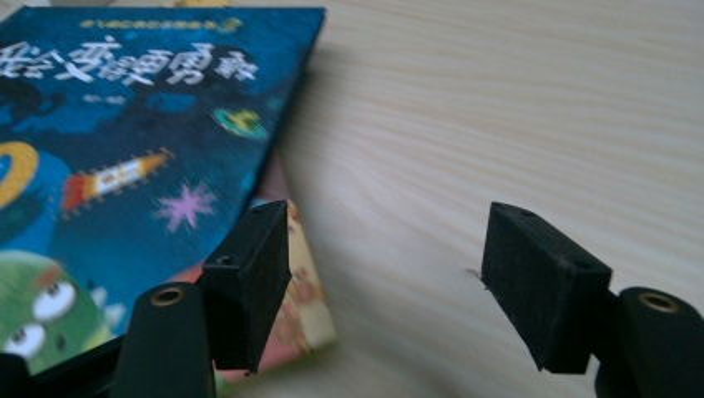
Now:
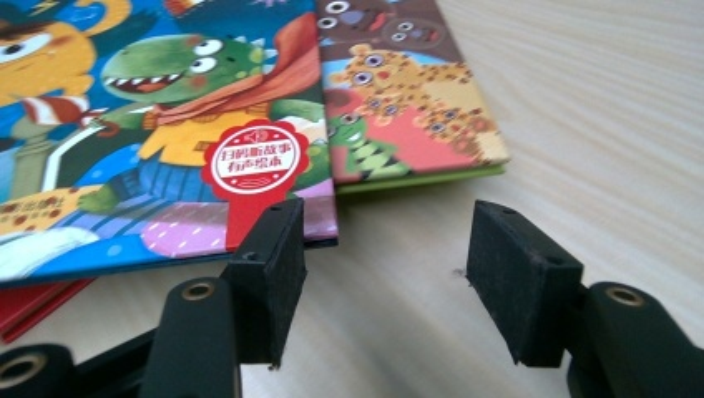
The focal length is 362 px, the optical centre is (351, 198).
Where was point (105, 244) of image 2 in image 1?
out of view
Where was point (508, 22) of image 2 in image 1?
[360, 104]
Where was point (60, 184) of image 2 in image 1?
out of view
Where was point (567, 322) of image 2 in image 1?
on the gripper
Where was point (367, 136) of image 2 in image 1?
hidden
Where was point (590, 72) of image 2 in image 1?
[444, 156]
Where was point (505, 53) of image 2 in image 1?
[358, 146]
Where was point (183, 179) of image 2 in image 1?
out of view
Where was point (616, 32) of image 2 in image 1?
[466, 101]
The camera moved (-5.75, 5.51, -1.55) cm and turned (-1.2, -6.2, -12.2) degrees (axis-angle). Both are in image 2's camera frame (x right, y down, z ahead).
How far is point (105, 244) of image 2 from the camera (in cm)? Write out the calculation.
Same point in image 1: out of view, so can't triangulate
Estimated depth ≈ 10.3 cm
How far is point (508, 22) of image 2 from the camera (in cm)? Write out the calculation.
Same point in image 1: (360, 104)
Lens distortion: small
With the camera's turn undone = (360, 104) rotated by (1.2, 6.2, 12.2) degrees = (420, 103)
Disparity in x = 420 - 508 = -88 px
Pixels from centre = 420 - 351 = 69 px
Depth = (focal length · move right - pixels from centre · move ahead) / disparity = (362 · (-5.75) - 69 · (-1.55)) / (-88) = (-2081.5 - (-106.95)) / (-88) = -1974.55 / (-88) = 22.4 cm
